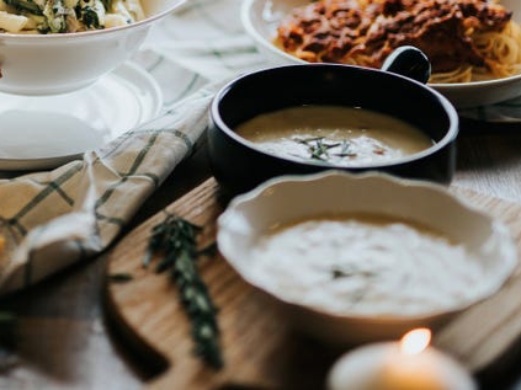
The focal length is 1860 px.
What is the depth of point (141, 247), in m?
1.185
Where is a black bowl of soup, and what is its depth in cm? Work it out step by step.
Location: (330, 124)
Opposite edges: (210, 129), (456, 117)
Span in the image = √((456 − 210)² + (129 − 117)²) = 246 px
Real span ≈ 16.4 cm
Depth = focal length × real span ÷ span in the image = 1860 × 16.4 ÷ 246 = 124.0 cm
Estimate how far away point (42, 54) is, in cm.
127.6
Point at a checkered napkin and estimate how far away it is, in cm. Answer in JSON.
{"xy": [16, 201], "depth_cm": 122.6}
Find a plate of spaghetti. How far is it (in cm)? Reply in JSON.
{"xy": [414, 15], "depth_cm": 140.0}
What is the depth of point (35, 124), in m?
1.335
